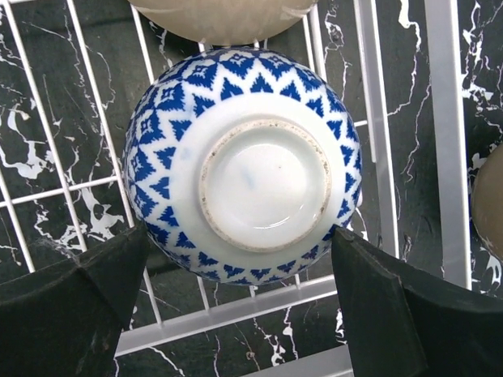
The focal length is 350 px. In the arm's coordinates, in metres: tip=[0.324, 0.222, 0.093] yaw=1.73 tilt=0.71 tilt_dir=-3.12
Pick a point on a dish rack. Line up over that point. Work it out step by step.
Dish rack: at (322, 368)
Where the gripper would land: (237, 235)
Gap right in the image ≈ 0.033 m
Gap up in the image ≈ -0.050 m
Image right, in the arm's axes = (cos(yaw), sin(yaw)) = (cos(1.73), sin(1.73)) = (-0.159, 0.987)
Image up, in the arm's axes = (-sin(yaw), cos(yaw)) = (-0.987, -0.159)
Move = gap right × image right + gap up × image up = 0.033 × (-0.159, 0.987) + (-0.050) × (-0.987, -0.159) = (0.044, 0.041) m
New position = tip + move = (0.324, 0.222) + (0.044, 0.041) = (0.368, 0.263) m
Length of the move = √(0.044² + 0.041²) = 0.060 m
Already lined up (within 0.02 m)? 0.060 ≥ 0.02, so no
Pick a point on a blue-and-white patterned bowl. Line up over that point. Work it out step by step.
Blue-and-white patterned bowl: at (241, 162)
Where the gripper would land: (237, 235)
Gap right in the image ≈ 0.000 m
Gap up in the image ≈ 0.033 m
Image right, in the arm's axes = (cos(yaw), sin(yaw)) = (cos(1.73), sin(1.73)) = (-0.159, 0.987)
Image up, in the arm's axes = (-sin(yaw), cos(yaw)) = (-0.987, -0.159)
Move = gap right × image right + gap up × image up = 0.000 × (-0.159, 0.987) + 0.033 × (-0.987, -0.159) = (-0.033, -0.005) m
New position = tip + move = (0.324, 0.222) + (-0.033, -0.005) = (0.291, 0.217) m
Length of the move = √((-0.033)² + (-0.005)²) = 0.033 m
Already lined up (within 0.02 m)? 0.033 ≥ 0.02, so no
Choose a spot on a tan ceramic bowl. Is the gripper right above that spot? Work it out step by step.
Tan ceramic bowl: at (223, 20)
Where the gripper would land: (237, 235)
Gap right in the image ≈ -0.004 m
Gap up in the image ≈ 0.088 m
Image right, in the arm's axes = (cos(yaw), sin(yaw)) = (cos(1.73), sin(1.73)) = (-0.159, 0.987)
Image up, in the arm's axes = (-sin(yaw), cos(yaw)) = (-0.987, -0.159)
Move = gap right × image right + gap up × image up = -0.004 × (-0.159, 0.987) + 0.088 × (-0.987, -0.159) = (-0.086, -0.018) m
New position = tip + move = (0.324, 0.222) + (-0.086, -0.018) = (0.238, 0.204) m
Length of the move = √((-0.086)² + (-0.018)²) = 0.088 m
Lined up (within 0.02 m)? 0.088 ≥ 0.02, so no
